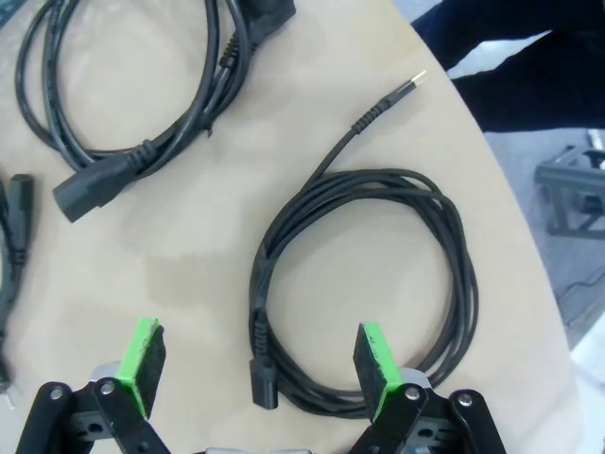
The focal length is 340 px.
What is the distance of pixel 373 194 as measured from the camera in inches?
7.53

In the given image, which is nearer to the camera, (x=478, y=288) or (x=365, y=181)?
(x=365, y=181)

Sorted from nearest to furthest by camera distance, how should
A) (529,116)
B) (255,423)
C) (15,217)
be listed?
1. (15,217)
2. (255,423)
3. (529,116)

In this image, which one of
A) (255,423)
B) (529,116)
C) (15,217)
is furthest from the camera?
(529,116)

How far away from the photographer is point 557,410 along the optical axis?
0.891ft

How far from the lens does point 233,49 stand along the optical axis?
16.0 centimetres

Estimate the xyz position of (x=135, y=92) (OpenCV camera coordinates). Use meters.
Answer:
(-0.099, -0.084, 0.175)

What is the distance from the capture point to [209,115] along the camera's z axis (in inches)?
6.72

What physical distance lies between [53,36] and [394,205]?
24.8 cm

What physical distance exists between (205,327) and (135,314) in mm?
47

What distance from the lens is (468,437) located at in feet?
0.235

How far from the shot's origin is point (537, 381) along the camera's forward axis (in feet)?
0.835

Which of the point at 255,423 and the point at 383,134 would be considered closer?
the point at 383,134

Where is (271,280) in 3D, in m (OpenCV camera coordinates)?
(-0.019, 0.027, 0.204)

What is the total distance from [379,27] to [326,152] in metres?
0.089

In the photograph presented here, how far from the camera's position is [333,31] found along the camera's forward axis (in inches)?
7.15

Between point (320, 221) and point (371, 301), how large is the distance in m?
0.062

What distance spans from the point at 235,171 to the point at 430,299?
151 mm

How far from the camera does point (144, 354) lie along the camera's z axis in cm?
10.5

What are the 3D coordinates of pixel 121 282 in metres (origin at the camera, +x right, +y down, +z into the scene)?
(-0.114, 0.030, 0.194)

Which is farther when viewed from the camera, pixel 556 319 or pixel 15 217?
pixel 556 319

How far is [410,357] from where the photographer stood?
0.744ft

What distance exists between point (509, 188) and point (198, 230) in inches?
8.29
